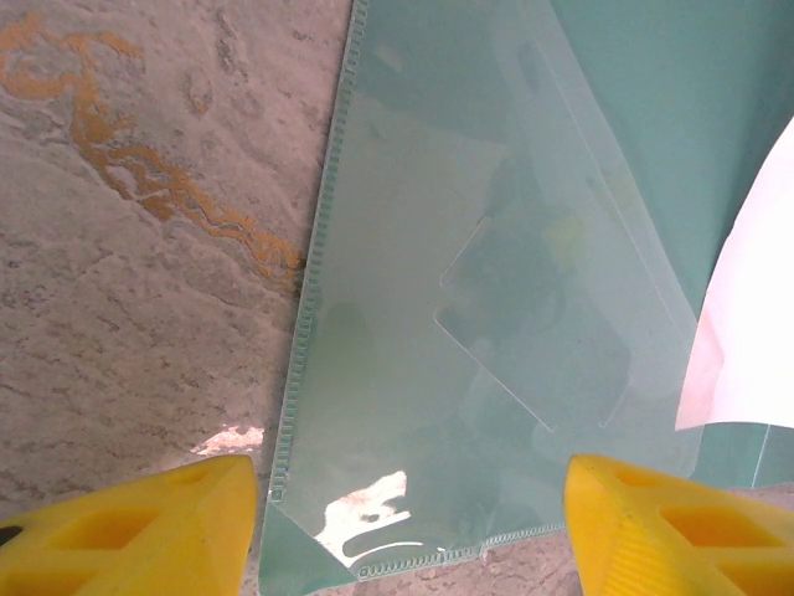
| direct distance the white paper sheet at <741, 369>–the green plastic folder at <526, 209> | 0.159 m |
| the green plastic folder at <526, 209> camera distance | 0.134 m |
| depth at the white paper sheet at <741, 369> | 0.220 m |
